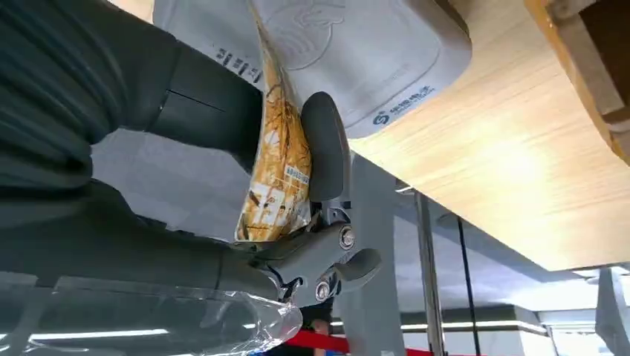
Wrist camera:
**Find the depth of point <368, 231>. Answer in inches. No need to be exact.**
It's about 49in away.

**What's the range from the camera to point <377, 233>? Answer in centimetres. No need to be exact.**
127cm, roughly.

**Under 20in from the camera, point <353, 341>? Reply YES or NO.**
NO

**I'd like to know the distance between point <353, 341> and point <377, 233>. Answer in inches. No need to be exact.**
16in

